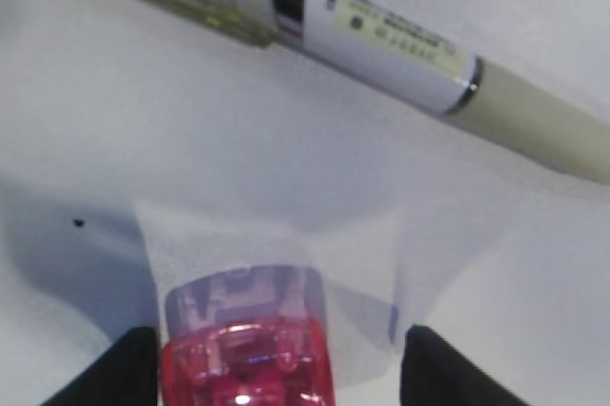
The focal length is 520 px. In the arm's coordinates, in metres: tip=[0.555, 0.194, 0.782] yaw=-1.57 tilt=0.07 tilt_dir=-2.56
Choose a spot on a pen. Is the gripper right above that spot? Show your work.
Pen: pixel (397, 48)
Spot straight below the gripper: (280, 364)
Gap right in the image ~ 0.019 m
Gap up in the image ~ 0.069 m
Image right, in the arm's axes = (cos(yaw), sin(yaw)) = (cos(-1.57), sin(-1.57)) = (0.001, -1.000)
Image up, in the arm's axes = (-sin(yaw), cos(yaw)) = (1.000, 0.001)
Move = gap right * image right + gap up * image up = 0.019 * (0.001, -1.000) + 0.069 * (1.000, 0.001) = (0.069, -0.019) m
Target = tip + move = (0.555, 0.194) + (0.069, -0.019) = (0.624, 0.175) m
Distance to move = sqrt(0.069**2 + (-0.019)**2) = 0.072 m
Lined up (within 0.02 m)? 0.072 >= 0.02, so no
